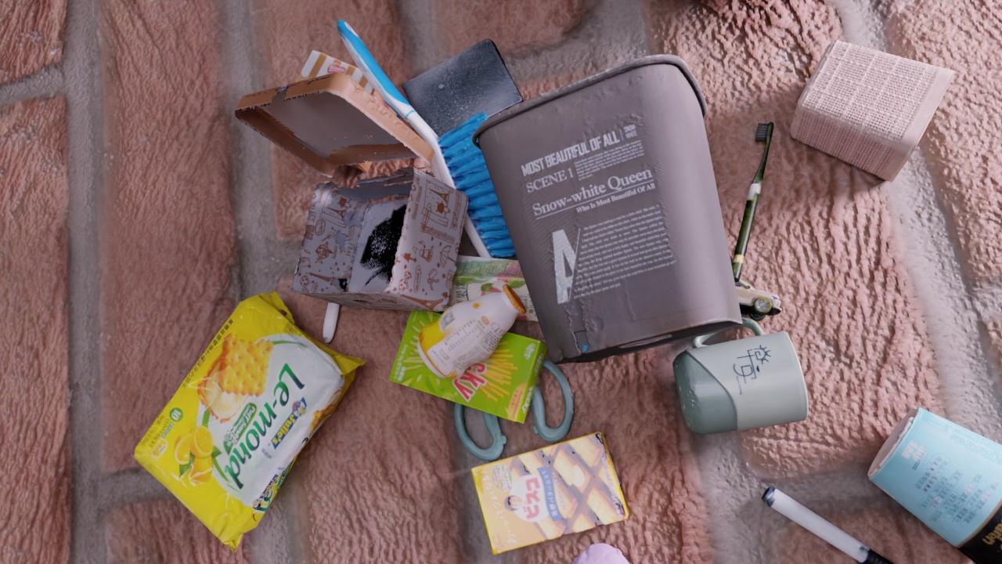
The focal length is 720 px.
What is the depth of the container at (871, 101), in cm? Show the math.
Edge pixels: (811, 75), (927, 126)
Actual size ≈ 12.3 cm
Size in pixels = sqrt((927 - 811)^2 + (126 - 75)^2) = 127 px
Depth = focal length * actual size / size in pixels = 720 * 12.3 / 127 = 69.7 cm
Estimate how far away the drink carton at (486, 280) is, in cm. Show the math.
Edge pixels: (449, 300), (537, 319)
Actual size ≈ 9.4 cm
Size in pixels = sqrt((537 - 449)^2 + (319 - 300)^2) = 90 px
Depth = focal length * actual size / size in pixels = 720 * 9.4 / 90 = 75.2 cm
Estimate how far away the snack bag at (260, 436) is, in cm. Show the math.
Edge pixels: (305, 334), (183, 504)
Actual size ≈ 23.0 cm
Size in pixels = sqrt((305 - 183)^2 + (504 - 334)^2) = 209 px
Depth = focal length * actual size / size in pixels = 720 * 23.0 / 209 = 79.2 cm
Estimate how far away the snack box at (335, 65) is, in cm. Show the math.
Edge pixels: (308, 56), (371, 164)
Actual size ≈ 14.4 cm
Size in pixels = sqrt((371 - 308)^2 + (164 - 56)^2) = 125 px
Depth = focal length * actual size / size in pixels = 720 * 14.4 / 125 = 82.9 cm
